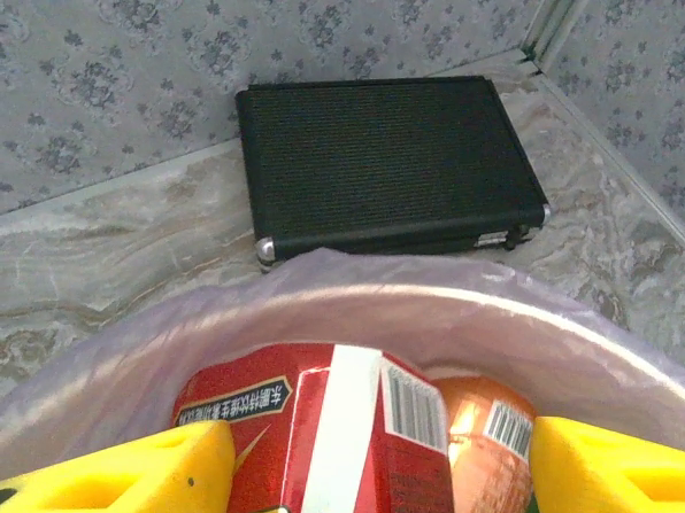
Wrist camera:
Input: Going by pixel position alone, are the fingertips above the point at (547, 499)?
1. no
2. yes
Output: 2
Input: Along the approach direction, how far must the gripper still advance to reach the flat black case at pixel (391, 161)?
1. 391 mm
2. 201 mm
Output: 1
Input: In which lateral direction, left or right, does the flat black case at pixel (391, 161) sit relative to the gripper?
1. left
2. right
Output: 2
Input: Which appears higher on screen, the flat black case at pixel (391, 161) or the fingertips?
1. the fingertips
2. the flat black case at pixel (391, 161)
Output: 2
